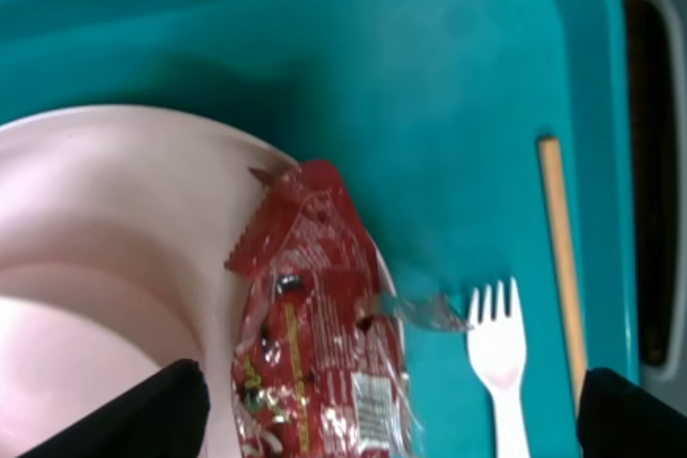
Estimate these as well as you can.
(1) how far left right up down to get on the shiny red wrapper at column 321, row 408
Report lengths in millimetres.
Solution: 22 mm to the left / 56 mm down
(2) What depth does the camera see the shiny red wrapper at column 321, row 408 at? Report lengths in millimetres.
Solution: approximately 160 mm
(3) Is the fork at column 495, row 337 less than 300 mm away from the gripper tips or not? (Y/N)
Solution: Y
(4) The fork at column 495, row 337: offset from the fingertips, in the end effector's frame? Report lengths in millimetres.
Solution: 44 mm to the right / 73 mm down / 99 mm forward
